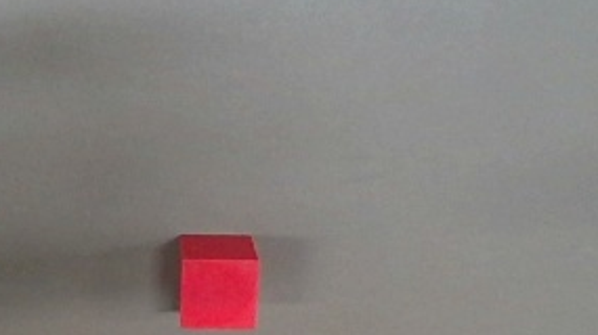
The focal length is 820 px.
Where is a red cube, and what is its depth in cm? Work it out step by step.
Position in the image: (219, 266)
Edge pixels: (219, 235), (219, 327)
Size in pixels = 327 - 235 = 92 px
Real size ≈ 4.4 cm
Depth = focal length · real size / size in pixels = 820 · 4.4 / 92 = 39.2 cm
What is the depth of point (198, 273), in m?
0.37
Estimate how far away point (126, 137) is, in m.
0.38
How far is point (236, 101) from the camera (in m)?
0.38
